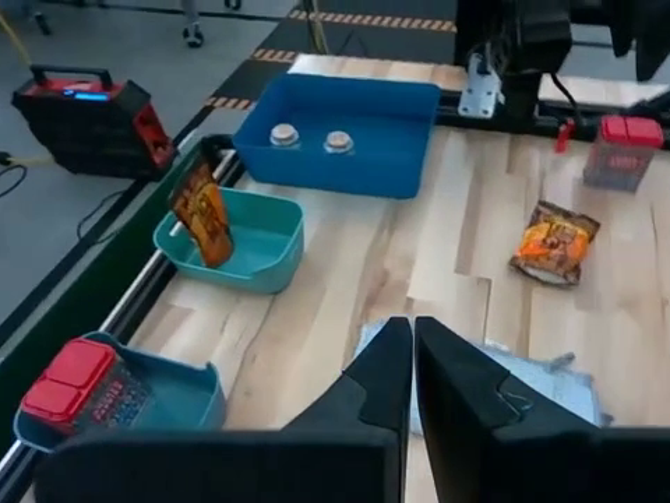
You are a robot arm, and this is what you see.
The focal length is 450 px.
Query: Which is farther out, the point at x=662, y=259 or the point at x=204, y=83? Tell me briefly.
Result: the point at x=204, y=83
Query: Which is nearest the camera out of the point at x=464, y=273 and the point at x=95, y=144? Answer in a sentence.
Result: The closer one is the point at x=464, y=273.
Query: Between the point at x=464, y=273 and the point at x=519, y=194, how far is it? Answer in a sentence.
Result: It comes to 15.5 centimetres.
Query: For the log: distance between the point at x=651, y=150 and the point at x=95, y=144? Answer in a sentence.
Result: It comes to 204.8 centimetres.
